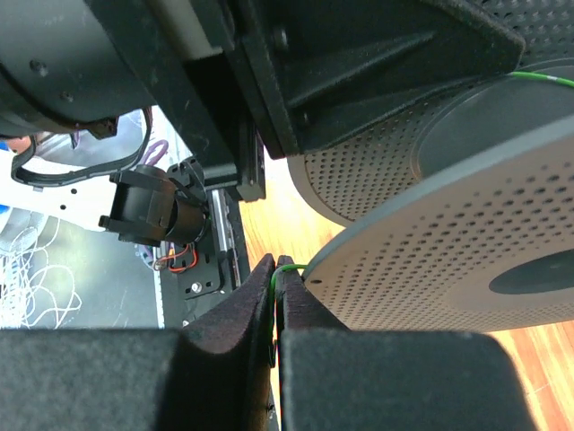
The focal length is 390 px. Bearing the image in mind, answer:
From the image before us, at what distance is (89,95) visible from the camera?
0.320ft

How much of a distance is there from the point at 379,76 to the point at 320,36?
0.081 feet

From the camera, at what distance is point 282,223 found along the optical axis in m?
0.482

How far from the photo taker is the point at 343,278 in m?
0.119

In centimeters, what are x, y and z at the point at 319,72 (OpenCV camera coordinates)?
(0.9, -4.1, 11.0)

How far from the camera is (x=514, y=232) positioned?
95 mm

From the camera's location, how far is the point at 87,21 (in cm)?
8.3

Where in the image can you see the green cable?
(287, 268)

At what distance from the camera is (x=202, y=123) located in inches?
3.73

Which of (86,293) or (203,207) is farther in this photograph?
(86,293)

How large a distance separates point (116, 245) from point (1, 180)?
281mm

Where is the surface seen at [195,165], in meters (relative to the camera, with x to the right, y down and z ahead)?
(-0.131, -0.071, 0.552)

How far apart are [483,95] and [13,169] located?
0.380m

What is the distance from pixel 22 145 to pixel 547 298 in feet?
1.370

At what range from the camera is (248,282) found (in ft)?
0.374

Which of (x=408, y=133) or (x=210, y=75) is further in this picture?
(x=408, y=133)

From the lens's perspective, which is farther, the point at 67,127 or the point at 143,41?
the point at 67,127

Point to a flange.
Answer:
(492, 206)

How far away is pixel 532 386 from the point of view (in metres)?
0.329
